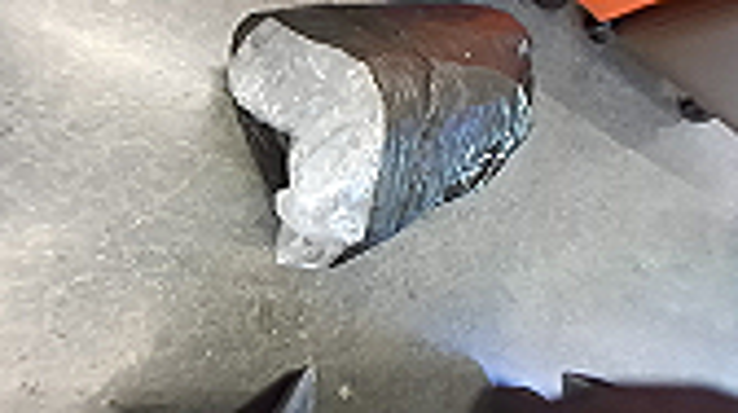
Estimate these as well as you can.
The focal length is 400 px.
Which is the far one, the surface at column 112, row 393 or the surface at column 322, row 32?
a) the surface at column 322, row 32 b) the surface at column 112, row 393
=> b)
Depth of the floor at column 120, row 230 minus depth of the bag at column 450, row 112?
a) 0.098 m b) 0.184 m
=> a)
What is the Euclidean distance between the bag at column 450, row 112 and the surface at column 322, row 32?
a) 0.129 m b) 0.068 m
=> a)
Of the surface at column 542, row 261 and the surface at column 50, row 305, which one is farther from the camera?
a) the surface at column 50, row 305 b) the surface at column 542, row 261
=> b)
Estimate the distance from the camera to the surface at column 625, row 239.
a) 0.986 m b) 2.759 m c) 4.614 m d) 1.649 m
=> a)
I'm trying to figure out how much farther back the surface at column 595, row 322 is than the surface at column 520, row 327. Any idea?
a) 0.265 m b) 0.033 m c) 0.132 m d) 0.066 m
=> c)
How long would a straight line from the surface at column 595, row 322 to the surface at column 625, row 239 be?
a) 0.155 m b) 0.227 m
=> b)
